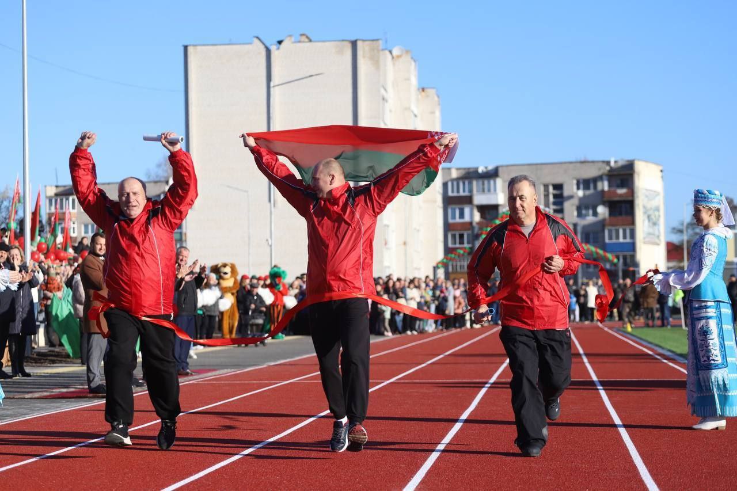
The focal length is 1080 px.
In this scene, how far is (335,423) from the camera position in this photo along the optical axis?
8211 millimetres

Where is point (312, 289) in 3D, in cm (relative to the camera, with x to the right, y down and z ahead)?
(-42, 33, 815)

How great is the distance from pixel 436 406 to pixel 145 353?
424 centimetres

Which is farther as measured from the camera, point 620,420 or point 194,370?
point 194,370

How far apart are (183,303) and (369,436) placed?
308 inches

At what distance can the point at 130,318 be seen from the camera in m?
8.21

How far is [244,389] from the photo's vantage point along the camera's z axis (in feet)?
46.6

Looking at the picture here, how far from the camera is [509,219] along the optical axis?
8.35 meters

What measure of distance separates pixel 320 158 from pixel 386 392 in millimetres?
4819

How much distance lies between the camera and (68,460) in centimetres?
789

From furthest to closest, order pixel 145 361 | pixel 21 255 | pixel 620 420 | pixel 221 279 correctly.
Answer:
pixel 221 279 > pixel 21 255 > pixel 620 420 > pixel 145 361

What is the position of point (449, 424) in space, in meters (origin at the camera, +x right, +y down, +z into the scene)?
(0.75, 1.65, 9.98)

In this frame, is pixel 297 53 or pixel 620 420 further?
pixel 297 53

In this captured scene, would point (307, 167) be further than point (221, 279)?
No

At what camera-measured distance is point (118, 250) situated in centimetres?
815

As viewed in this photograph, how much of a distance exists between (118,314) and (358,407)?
1.95m

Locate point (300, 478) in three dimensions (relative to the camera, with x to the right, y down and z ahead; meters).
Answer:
(-0.44, 1.51, 7.01)

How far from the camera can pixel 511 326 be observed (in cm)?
815

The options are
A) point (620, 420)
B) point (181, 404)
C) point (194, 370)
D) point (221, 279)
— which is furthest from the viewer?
point (221, 279)

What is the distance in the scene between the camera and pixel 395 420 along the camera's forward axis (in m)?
10.3

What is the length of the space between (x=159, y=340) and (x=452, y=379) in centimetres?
793

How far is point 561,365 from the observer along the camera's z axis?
27.4 ft

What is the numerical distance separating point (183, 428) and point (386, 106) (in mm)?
53193
